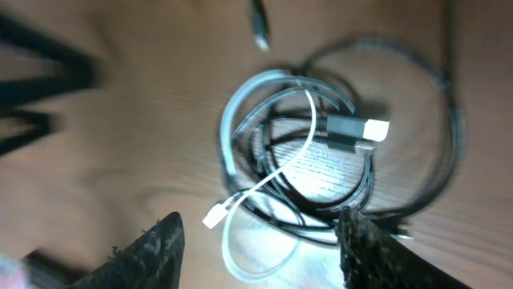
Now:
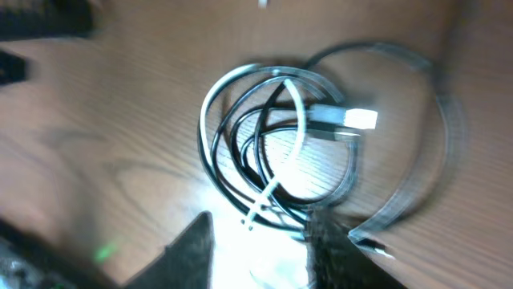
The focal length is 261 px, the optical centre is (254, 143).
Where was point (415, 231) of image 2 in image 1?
[436, 214]
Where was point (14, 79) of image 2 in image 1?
[47, 133]
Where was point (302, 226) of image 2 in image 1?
[327, 226]
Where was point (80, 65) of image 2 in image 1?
[99, 109]
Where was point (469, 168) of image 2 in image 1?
[476, 143]
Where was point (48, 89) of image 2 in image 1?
[75, 135]
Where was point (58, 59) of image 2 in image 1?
[80, 107]
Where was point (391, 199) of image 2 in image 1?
[405, 186]
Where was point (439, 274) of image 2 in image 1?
[470, 254]
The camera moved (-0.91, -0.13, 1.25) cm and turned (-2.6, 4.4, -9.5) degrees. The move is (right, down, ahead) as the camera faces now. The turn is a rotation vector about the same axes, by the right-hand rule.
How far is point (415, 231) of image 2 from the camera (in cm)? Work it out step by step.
Match in image 1: (436, 214)
Lens distortion: small
With the camera's turn undone = (436, 214) rotated by (2.6, -4.4, 9.5) degrees = (393, 224)
Shift in x = 393 − 415 = -22 px
Pixels from centre = 393 − 254 = 139 px
Depth = (focal length × move right − pixels from centre × move ahead) / shift = (261 × (-0.91) − 139 × 1.25) / (-22) = (-237.51 − 173.75) / (-22) = -411.26 / (-22) = 18.7 cm
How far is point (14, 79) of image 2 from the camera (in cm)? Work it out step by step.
Match in image 1: (47, 133)
Lens distortion: small
With the camera's turn undone = (47, 133) rotated by (2.6, -4.4, 9.5) degrees = (17, 82)
Shift in x = 17 − 14 = 3 px, too small to triangulate
Depth ≈ 18.2 cm
